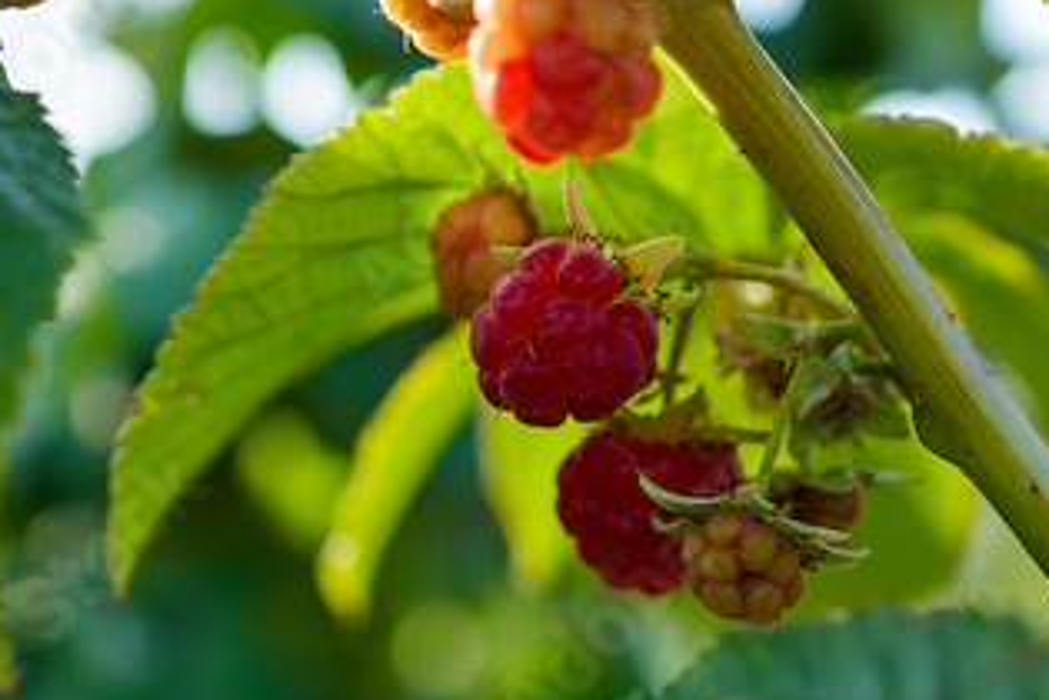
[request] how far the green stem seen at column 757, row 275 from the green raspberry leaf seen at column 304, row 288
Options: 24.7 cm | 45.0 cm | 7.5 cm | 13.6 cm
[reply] 7.5 cm
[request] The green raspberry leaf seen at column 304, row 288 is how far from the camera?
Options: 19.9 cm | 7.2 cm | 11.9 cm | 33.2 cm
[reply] 33.2 cm
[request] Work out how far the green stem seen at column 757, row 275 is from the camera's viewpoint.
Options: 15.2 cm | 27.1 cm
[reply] 27.1 cm
